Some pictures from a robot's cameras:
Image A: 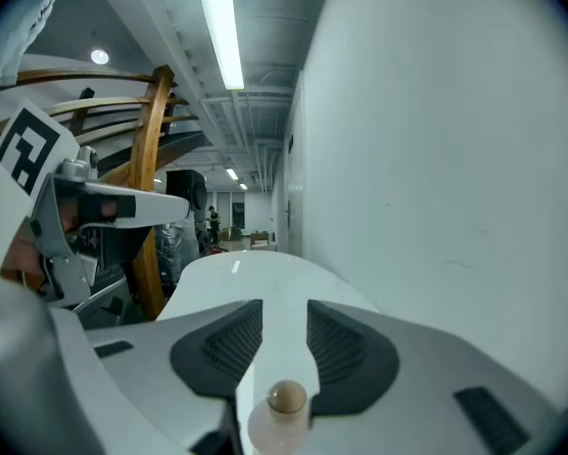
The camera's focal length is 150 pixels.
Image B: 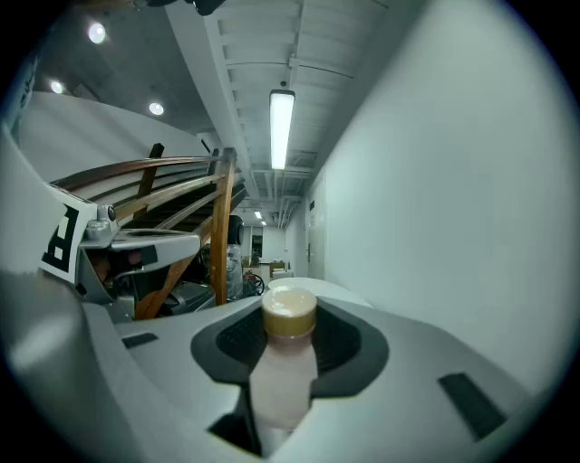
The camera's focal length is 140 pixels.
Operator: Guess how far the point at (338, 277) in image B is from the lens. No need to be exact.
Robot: Its depth is about 1.06 metres.
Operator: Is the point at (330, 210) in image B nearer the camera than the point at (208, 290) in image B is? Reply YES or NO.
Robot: NO
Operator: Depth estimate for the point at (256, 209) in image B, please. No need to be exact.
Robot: I'd say 3.48 metres.
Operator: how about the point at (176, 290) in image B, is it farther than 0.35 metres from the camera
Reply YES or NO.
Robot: YES
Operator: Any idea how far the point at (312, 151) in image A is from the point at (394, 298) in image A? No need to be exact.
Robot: roughly 0.74 metres
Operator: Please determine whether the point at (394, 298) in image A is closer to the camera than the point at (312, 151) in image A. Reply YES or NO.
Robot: YES
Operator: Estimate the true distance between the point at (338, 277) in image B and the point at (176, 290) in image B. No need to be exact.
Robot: About 1.20 metres, straight-line.
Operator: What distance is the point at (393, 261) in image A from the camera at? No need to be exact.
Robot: 0.27 metres or so.
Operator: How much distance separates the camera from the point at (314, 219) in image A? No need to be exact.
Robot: 0.78 metres from the camera.
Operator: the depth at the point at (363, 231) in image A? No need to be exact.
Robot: 0.37 metres from the camera.
